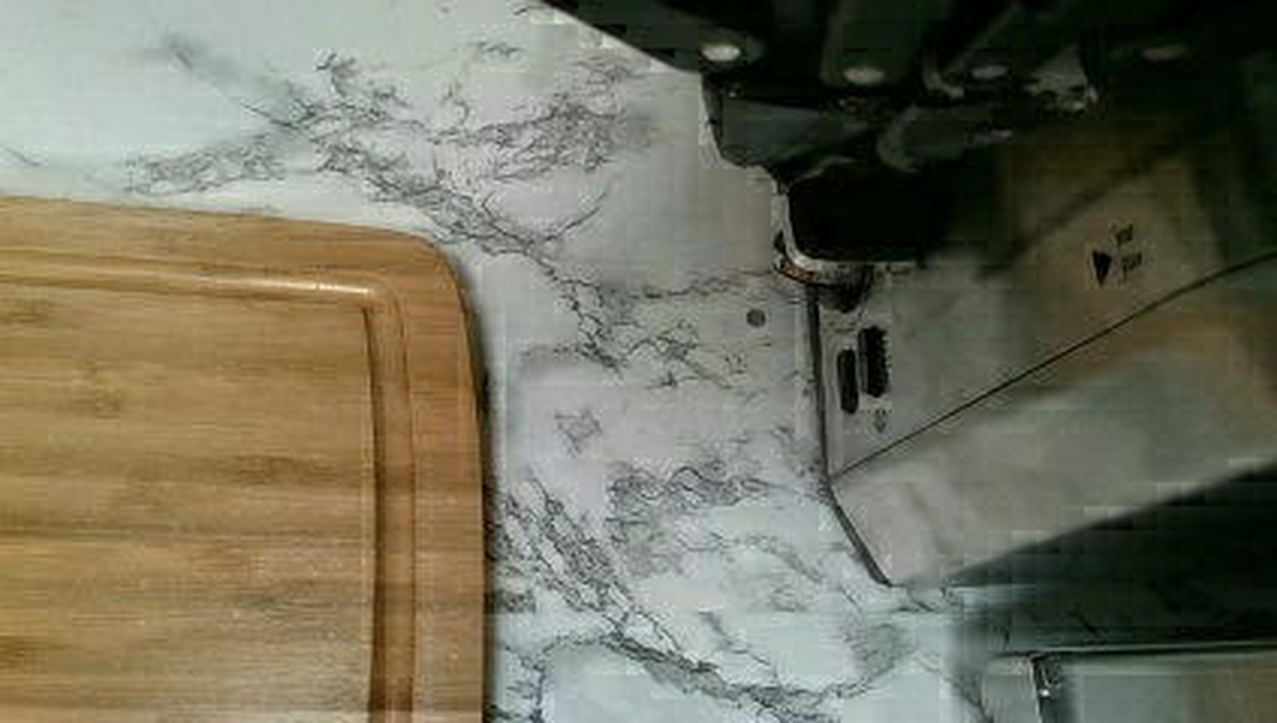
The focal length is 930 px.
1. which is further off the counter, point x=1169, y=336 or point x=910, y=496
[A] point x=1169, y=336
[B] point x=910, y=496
[A] point x=1169, y=336
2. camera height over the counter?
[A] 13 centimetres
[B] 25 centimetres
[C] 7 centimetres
[B] 25 centimetres
